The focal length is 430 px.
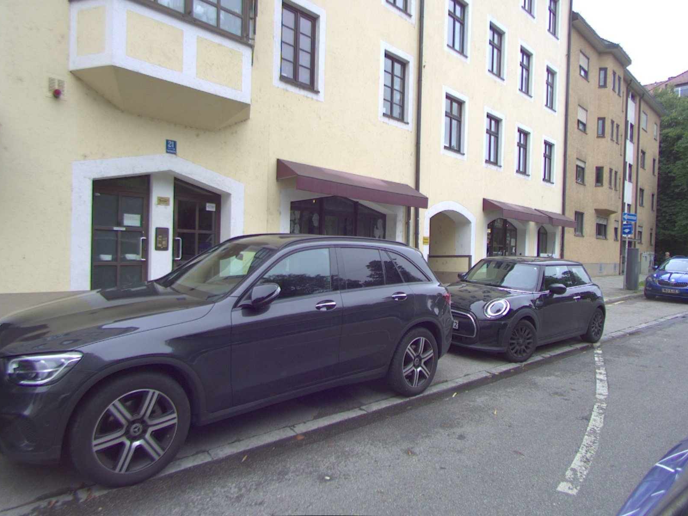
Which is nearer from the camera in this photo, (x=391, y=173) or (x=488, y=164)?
(x=391, y=173)

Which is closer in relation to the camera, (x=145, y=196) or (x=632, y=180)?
(x=145, y=196)

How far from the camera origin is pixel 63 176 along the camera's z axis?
678cm

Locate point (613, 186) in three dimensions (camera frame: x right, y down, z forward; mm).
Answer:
(15849, -4047, 25775)

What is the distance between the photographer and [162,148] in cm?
788

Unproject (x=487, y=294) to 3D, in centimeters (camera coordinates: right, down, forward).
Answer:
(207, 50, 626)

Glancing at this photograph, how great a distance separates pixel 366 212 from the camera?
1256 centimetres

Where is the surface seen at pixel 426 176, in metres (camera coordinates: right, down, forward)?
(2.64, -2.53, 13.81)

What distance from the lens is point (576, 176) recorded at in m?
23.0

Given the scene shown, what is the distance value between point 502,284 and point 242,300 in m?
4.90

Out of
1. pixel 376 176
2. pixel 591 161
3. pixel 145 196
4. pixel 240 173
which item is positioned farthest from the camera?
pixel 591 161

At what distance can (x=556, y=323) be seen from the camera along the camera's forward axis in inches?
264

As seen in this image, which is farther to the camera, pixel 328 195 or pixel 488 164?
pixel 488 164

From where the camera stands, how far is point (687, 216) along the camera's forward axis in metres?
34.5

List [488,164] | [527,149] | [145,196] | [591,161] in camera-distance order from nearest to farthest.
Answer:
[145,196]
[488,164]
[527,149]
[591,161]

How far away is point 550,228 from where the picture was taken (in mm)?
21663

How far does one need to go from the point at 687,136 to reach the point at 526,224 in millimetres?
25069

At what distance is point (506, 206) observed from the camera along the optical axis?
15938mm

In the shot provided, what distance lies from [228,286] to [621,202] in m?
29.5

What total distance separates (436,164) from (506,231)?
243 inches

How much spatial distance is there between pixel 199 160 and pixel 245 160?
42.4 inches

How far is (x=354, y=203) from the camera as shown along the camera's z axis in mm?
12612

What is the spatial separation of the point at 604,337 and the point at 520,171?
38.7ft
